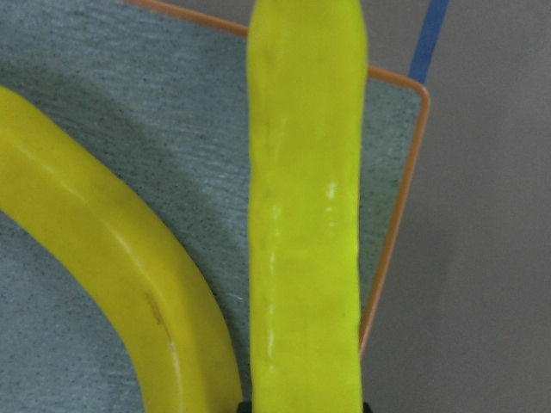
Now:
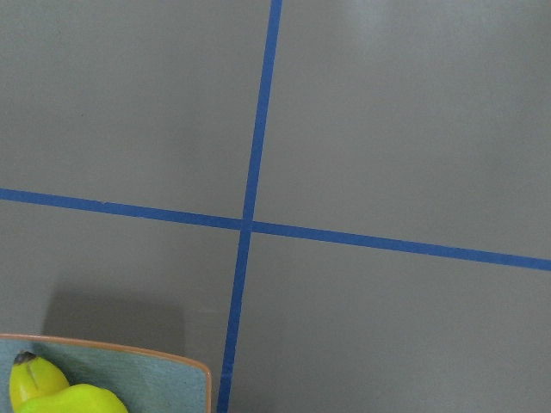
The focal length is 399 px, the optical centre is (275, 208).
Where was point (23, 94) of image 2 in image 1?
out of view
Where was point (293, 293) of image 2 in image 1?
[518, 61]
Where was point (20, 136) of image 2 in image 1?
out of view
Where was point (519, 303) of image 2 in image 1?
out of view
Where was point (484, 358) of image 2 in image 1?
out of view
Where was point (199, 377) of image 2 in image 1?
[406, 108]
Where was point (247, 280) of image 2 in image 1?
[448, 24]
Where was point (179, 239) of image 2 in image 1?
out of view
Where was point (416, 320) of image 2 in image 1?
out of view
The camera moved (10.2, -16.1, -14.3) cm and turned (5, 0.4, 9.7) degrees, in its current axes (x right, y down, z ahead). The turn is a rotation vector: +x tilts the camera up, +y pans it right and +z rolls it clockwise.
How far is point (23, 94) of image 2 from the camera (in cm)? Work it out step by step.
Same point in image 1: out of view, so can't triangulate
Estimated depth ≈ 37.1 cm
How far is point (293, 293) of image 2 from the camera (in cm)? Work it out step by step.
Same point in image 1: (518, 61)
Lens distortion: small
Corrected for the turn = (518, 61) rotated by (-5, -0.4, -9.7) degrees = (482, 63)
Parallax in y = 63 - 293 = -230 px
Pixels from centre = 63 - 208 = -145 px
Depth = (focal length * move down - pixels from centre * move ahead) / parallax = (399 * (-16.1) - (-145) * (-14.3)) / (-230) = (-6423.9 - 2073.5) / (-230) = -8497.4 / (-230) = 36.9 cm
